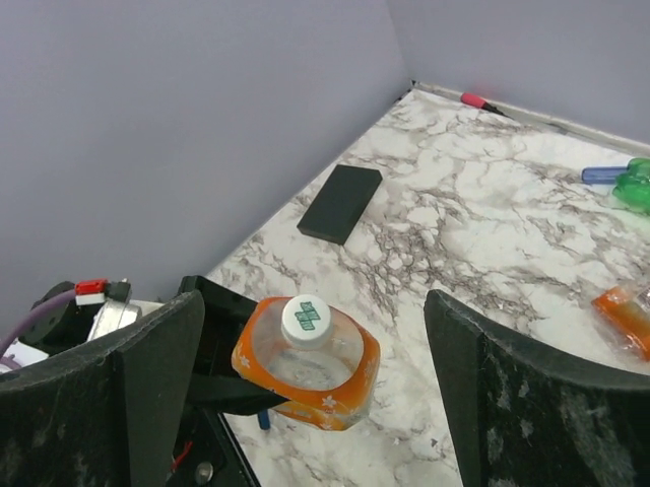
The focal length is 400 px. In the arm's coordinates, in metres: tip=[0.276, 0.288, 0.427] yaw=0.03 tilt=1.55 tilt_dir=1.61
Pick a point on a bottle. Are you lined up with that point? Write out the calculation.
Bottle: pixel (301, 349)
Spot straight below the gripper: (463, 473)
Gap right in the image: about -0.045 m
Gap up in the image: about 0.022 m
Image right, in the arm's axes = (cos(yaw), sin(yaw)) = (cos(0.03), sin(0.03)) = (1.000, 0.030)
Image up, in the arm's axes = (-sin(yaw), cos(yaw)) = (-0.030, 1.000)
Move = gap right * image right + gap up * image up = -0.045 * (1.000, 0.030) + 0.022 * (-0.030, 1.000) = (-0.046, 0.021) m
New position = tip + move = (0.276, 0.288) + (-0.046, 0.021) = (0.230, 0.309) m
Distance to move = sqrt((-0.046)^2 + 0.021^2) = 0.051 m
Lined up (within 0.02 m)? 0.051 >= 0.02, so no
